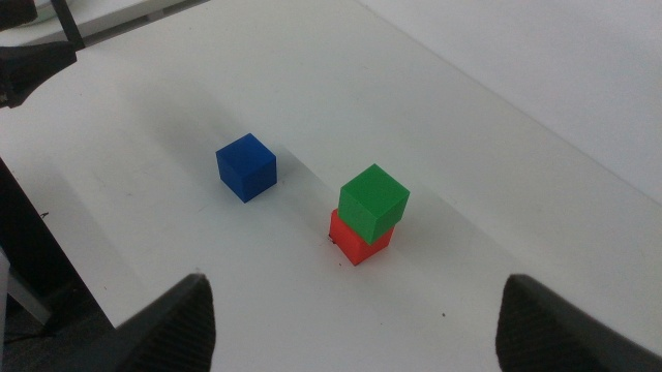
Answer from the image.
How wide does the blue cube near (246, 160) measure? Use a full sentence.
The blue cube near (246, 160) has a width of 0.07 metres.
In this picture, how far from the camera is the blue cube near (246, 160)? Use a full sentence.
The camera is separated from the blue cube near (246, 160) by 0.54 metres.
